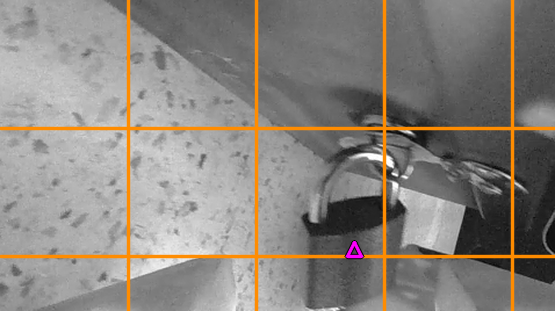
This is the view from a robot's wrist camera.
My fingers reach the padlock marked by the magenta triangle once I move 0.4 centimetres right, 0.0 centimetres up and 0.9 centimetres forward.
